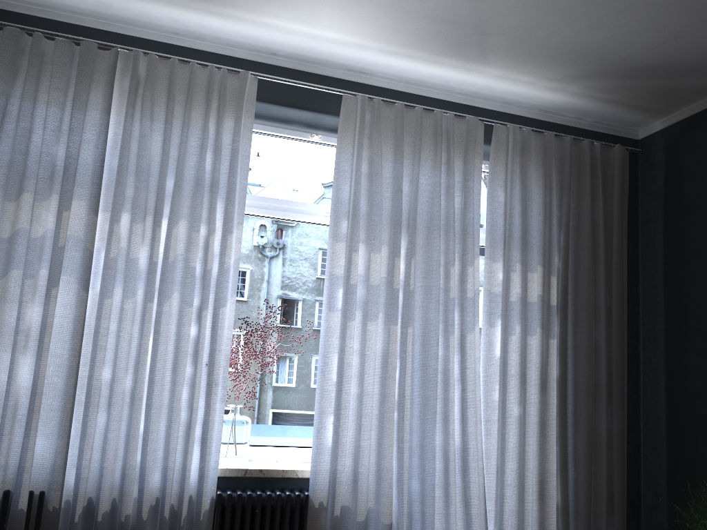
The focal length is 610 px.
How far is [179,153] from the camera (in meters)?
2.89

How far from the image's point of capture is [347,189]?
317cm

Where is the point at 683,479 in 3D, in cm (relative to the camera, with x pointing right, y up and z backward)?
(182, -113, -337)

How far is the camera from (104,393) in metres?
2.71

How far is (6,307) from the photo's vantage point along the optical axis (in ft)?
8.74

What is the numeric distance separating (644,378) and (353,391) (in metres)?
1.90

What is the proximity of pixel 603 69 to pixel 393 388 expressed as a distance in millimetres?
2013

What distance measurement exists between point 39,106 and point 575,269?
290 centimetres

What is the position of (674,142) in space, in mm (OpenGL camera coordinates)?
(1938, 798, -3692)

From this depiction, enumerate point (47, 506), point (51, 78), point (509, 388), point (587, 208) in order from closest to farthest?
1. point (47, 506)
2. point (51, 78)
3. point (509, 388)
4. point (587, 208)

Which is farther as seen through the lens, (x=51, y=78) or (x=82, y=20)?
(x=82, y=20)

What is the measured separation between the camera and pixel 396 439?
3053 mm

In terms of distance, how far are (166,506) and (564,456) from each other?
2.04 metres

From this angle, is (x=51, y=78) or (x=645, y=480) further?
(x=645, y=480)

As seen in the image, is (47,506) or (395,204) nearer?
(47,506)

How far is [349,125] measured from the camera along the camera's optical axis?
322cm

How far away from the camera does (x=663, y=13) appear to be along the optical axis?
273cm

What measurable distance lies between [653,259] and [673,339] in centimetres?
52

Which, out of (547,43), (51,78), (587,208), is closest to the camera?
(51,78)

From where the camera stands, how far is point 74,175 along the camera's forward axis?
109 inches

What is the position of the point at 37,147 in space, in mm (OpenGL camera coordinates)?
(-1440, 581, -2790)

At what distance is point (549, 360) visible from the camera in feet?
10.9

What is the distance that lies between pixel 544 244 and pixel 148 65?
7.48ft
